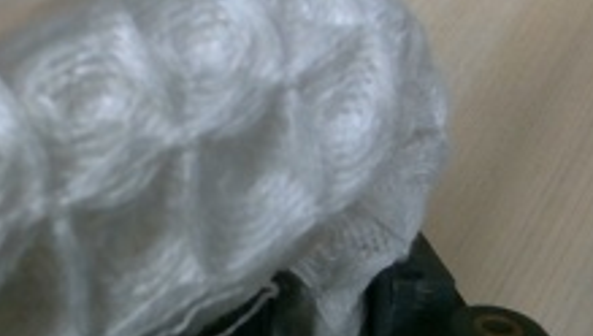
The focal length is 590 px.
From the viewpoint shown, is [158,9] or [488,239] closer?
[158,9]

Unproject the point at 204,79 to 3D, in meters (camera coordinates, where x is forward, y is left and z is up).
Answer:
(0.063, 0.010, 0.009)

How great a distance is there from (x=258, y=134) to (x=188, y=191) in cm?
1.0

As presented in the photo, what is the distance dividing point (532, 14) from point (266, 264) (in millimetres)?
148

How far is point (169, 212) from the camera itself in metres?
0.06

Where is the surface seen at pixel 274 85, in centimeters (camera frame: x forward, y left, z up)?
(6.8, 0.3, 0.9)

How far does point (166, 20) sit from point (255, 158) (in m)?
0.02

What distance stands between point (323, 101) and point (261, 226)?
0.054 feet

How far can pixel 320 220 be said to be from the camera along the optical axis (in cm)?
7.4

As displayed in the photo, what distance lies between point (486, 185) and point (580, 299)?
37mm

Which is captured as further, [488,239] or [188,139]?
[488,239]

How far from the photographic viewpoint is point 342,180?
73 mm

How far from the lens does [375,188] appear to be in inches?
3.11

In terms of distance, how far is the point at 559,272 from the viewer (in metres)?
0.15

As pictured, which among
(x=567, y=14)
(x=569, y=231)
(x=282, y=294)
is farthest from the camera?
(x=567, y=14)

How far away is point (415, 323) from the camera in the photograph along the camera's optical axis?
3.08 inches

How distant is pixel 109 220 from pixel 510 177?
0.427 ft

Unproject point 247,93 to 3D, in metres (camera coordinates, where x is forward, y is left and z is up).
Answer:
(0.066, 0.006, 0.008)

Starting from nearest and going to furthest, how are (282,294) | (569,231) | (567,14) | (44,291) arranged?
(44,291) < (282,294) < (569,231) < (567,14)

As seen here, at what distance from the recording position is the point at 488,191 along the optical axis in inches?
6.45

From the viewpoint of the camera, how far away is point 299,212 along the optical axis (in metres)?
0.07

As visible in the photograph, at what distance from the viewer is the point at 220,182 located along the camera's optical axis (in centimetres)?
6.6

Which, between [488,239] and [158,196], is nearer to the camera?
[158,196]
